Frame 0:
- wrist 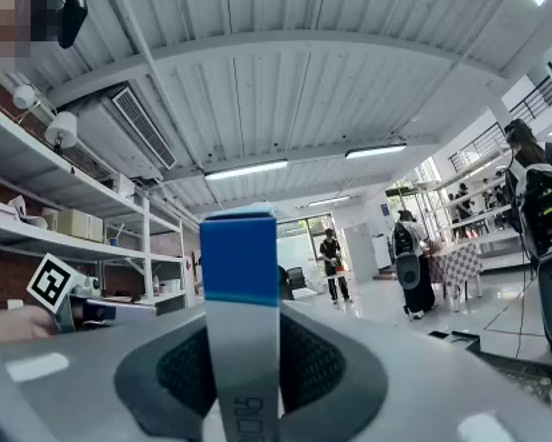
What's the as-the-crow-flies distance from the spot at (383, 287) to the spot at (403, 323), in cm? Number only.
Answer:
248
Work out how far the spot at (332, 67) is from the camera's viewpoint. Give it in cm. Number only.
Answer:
171
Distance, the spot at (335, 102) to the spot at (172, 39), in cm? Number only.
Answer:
195
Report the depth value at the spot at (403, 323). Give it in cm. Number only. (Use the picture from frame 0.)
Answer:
237
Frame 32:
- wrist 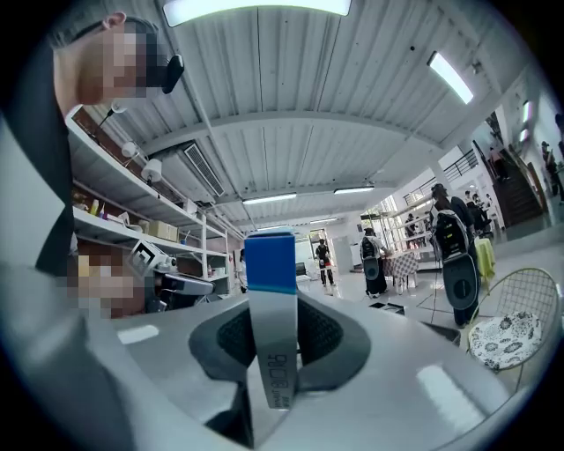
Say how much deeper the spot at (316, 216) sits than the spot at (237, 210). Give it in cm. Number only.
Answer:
78
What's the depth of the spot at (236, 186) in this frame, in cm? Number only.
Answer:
261
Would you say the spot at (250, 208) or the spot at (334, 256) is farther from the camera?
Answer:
spot at (334, 256)
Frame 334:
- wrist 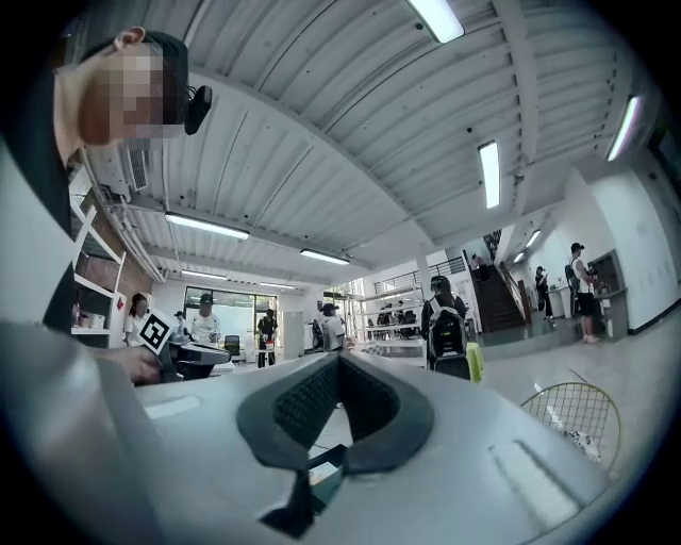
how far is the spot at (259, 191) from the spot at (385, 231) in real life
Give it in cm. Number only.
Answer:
215
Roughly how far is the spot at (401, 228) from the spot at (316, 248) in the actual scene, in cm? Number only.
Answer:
181
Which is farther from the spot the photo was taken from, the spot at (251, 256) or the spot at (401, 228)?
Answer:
spot at (251, 256)
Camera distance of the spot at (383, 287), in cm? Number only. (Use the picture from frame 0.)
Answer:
465
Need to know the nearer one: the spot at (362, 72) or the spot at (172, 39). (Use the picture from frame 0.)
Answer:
spot at (172, 39)
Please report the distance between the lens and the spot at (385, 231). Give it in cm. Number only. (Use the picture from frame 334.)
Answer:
281
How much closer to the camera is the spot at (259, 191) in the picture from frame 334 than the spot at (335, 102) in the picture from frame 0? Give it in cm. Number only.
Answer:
39
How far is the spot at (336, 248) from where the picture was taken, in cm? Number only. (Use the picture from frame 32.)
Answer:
543
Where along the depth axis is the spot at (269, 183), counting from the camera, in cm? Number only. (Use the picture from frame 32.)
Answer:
294
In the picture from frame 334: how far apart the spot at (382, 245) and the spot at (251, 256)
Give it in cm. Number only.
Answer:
310
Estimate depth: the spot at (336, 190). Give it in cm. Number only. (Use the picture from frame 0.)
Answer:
490
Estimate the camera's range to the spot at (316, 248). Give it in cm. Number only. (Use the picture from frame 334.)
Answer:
344
